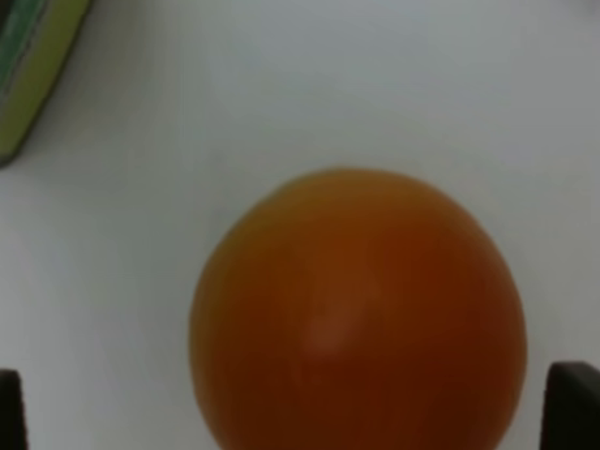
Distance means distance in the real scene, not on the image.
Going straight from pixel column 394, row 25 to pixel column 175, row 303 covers 78 mm.
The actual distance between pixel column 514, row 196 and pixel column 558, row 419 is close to 75 mm.
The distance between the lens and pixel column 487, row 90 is 176 mm.
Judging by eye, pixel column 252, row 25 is 169 mm from the camera.
